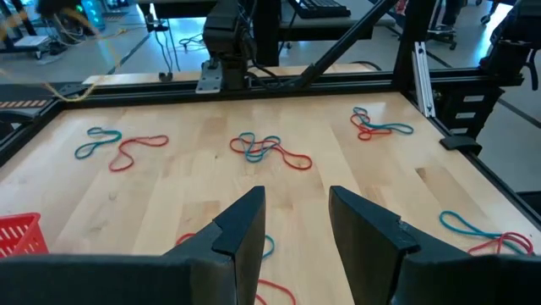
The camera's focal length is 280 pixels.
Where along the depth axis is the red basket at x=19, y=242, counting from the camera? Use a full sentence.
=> In this image, the depth of the red basket is roughly 250 mm.
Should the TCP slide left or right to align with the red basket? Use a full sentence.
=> The lateral correction needed for the red basket is to the left.
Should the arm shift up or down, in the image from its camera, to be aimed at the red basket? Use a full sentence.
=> From the wrist cam's viewpoint, getting the tool on the red basket means going down.
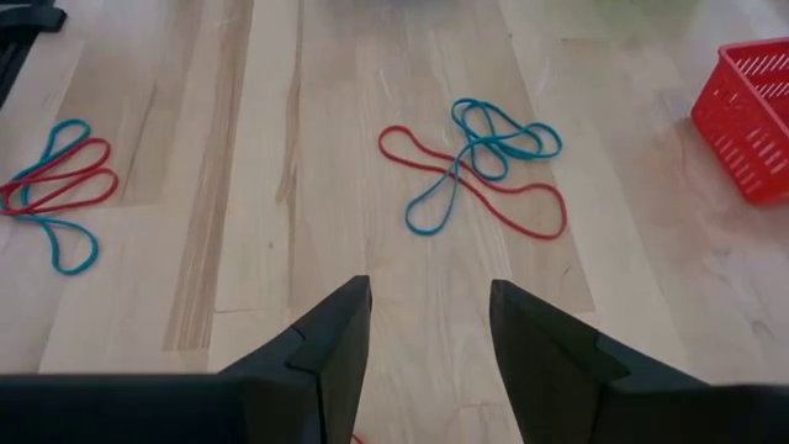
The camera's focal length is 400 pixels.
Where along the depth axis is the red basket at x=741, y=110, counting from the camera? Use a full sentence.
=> In this image, the depth of the red basket is roughly 270 mm.
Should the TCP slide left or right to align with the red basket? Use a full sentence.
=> The lateral correction needed for the red basket is to the right.
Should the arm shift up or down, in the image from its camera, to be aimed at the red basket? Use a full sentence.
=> From the wrist cam's viewpoint, getting the tool on the red basket means going up.
